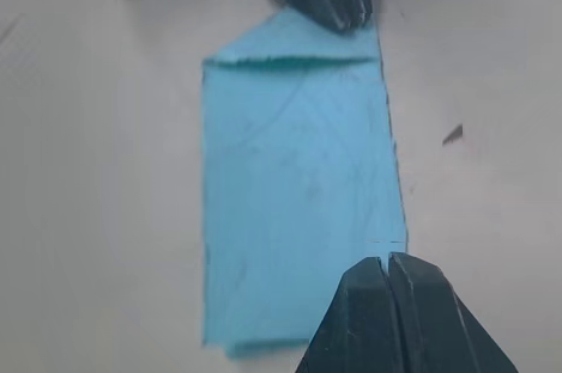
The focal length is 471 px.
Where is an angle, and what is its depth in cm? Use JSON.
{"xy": [294, 213], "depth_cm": 12.0}
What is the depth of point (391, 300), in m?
0.074
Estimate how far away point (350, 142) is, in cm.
12.7
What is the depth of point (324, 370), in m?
0.065
